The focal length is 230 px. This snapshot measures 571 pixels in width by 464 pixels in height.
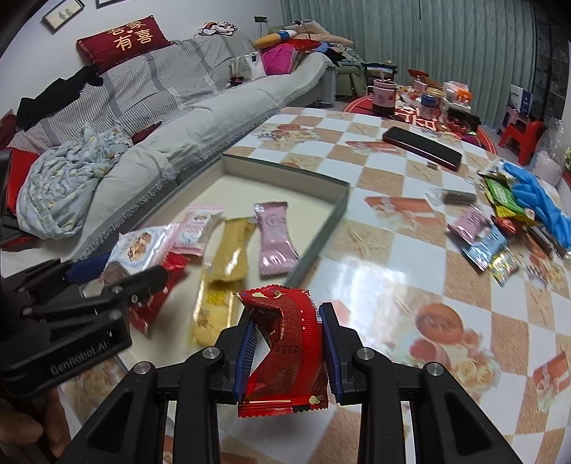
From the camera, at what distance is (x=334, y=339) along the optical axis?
83 mm

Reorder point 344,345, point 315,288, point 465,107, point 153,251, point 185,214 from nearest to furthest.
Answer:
point 344,345 < point 153,251 < point 315,288 < point 185,214 < point 465,107

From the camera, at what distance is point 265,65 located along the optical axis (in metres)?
1.47

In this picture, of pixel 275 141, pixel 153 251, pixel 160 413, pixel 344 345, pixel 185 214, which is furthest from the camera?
pixel 275 141

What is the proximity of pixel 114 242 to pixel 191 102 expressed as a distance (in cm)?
112.2

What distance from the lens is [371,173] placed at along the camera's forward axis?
1.060ft

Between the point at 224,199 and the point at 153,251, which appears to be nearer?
the point at 153,251

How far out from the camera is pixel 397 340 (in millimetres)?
162

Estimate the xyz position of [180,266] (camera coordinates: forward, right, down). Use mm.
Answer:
(215, -105, 34)

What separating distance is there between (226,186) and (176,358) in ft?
0.80

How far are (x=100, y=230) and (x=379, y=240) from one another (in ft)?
2.87

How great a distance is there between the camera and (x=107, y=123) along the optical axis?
0.95 m

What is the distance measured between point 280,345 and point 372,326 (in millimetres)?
123

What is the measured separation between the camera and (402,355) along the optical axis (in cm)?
15.3

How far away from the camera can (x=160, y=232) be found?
6.06 inches

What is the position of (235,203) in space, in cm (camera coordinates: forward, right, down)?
(30.3, -6.6, -3.8)

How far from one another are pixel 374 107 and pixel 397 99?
226mm

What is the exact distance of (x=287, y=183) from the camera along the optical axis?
1.005 feet

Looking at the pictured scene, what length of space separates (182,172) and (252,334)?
100.7 centimetres

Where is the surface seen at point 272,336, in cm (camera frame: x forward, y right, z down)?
(9.2, -0.6, 4.5)

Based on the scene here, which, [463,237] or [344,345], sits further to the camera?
[463,237]

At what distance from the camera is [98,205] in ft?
2.12
